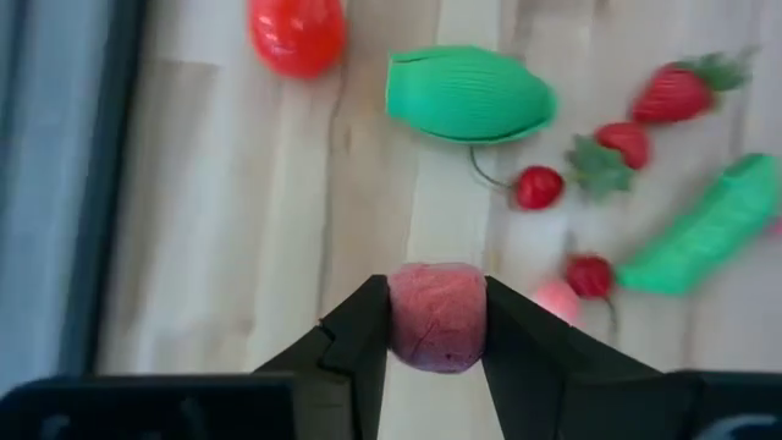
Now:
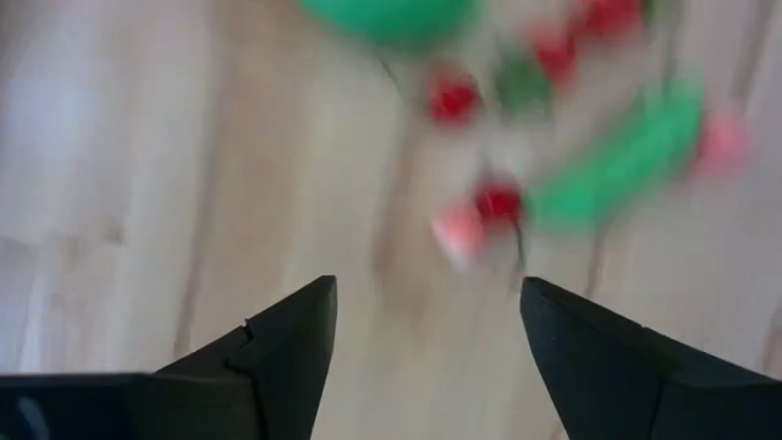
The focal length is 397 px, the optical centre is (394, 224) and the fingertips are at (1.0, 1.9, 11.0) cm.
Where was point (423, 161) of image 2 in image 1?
[512, 239]
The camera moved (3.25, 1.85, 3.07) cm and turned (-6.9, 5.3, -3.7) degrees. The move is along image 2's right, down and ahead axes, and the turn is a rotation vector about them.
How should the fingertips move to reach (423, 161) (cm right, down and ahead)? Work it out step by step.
Same point in image 1: (512, 239)
Lens distortion: small
Corrected for the turn = (512, 239) rotated by (6.9, -5.3, 3.7) degrees = (473, 198)
Shift in x = 473 − 423 = 50 px
Pixels from centre = 473 − 394 = 79 px
Depth = (focal length × move right − pixels from centre × move ahead) ÷ shift = (397 × 3.25 − 79 × 3.07) ÷ 50 = (1290.25 − 242.53) ÷ 50 = 1047.72 ÷ 50 = 21.0 cm
Right of the camera = (x − centre x) × depth ÷ focal length = (423 − 394) × 21.0 ÷ 397 = 1.5 cm
Down from the camera = (y − centre y) × depth ÷ focal length = (161 − 224) × 21.0 ÷ 397 = -3.3 cm
From the fingertips = (right, down, depth) − fingertips = (1.5, -3.3, 21.0) − (1.0, 1.9, 11.0) = (0.5, -5.2, 10.0) cm
Is that point where the fingertips would close? no
